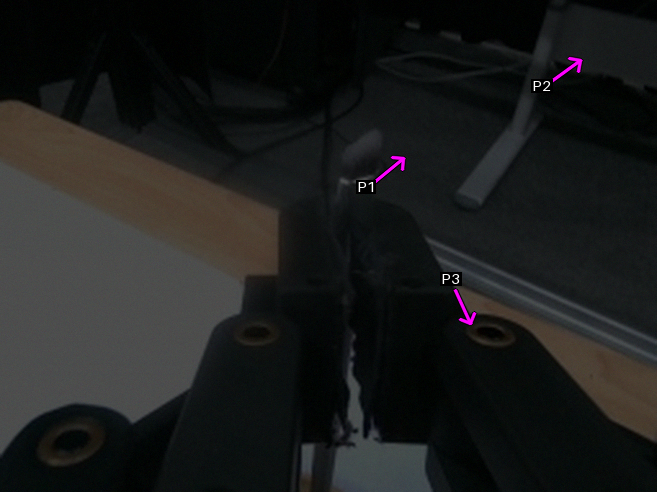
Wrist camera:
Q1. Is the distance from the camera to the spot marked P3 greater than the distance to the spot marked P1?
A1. nope

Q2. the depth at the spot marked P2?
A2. approximately 1.4 m

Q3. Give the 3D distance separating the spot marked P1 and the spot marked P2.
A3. approximately 0.5 m

